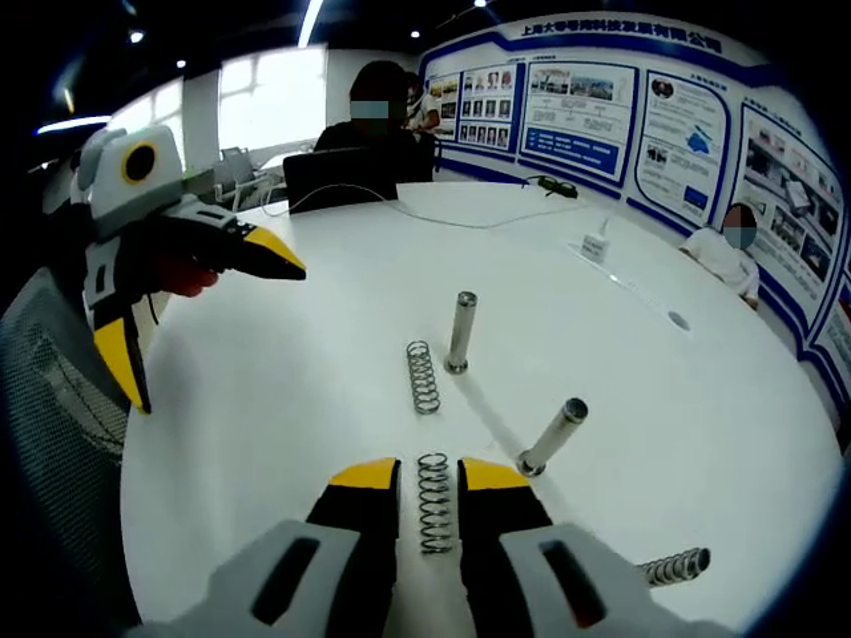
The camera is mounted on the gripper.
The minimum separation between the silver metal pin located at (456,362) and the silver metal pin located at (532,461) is 7.1cm.
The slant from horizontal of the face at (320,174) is 72 deg.
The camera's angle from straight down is 52 deg.
